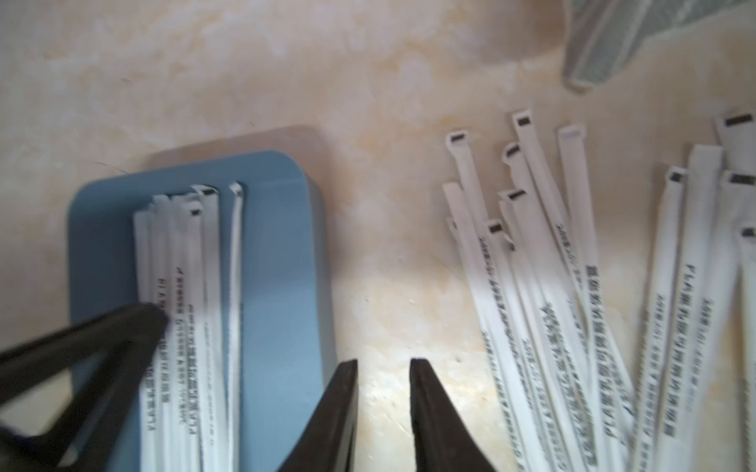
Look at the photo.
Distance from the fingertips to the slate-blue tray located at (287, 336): 12 centimeters.
